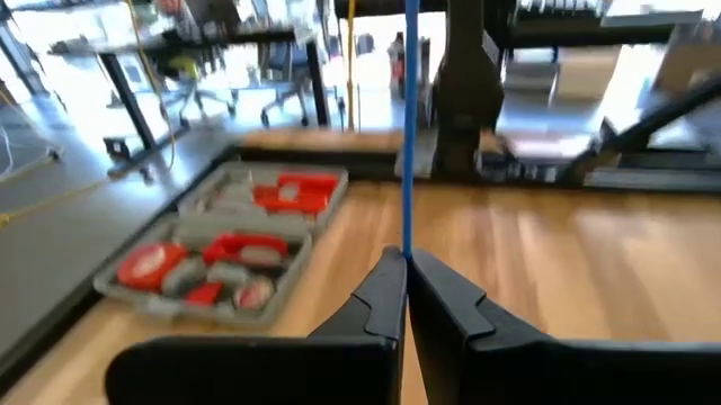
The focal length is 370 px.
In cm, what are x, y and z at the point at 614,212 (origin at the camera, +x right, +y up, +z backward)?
(30.2, -0.7, -43.6)

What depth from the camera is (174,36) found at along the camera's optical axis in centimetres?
187.3

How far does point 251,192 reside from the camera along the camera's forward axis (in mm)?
503

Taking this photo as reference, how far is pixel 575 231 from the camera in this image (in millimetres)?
414

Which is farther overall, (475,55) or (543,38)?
(543,38)

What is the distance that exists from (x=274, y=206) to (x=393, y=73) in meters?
3.191

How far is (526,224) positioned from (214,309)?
13.86 inches

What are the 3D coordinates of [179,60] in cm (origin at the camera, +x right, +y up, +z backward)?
(-153.6, 121.7, -301.9)

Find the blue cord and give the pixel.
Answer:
[407, 239]

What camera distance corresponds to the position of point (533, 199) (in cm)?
46.8

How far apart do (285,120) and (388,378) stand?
317.2 centimetres

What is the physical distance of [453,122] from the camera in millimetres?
451

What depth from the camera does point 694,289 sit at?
1.105ft

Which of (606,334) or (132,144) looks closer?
(606,334)

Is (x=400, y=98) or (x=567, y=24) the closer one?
(x=567, y=24)

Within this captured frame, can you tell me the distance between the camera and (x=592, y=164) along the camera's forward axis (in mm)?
466

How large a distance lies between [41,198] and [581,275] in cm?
301.3

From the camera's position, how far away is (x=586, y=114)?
8.390ft
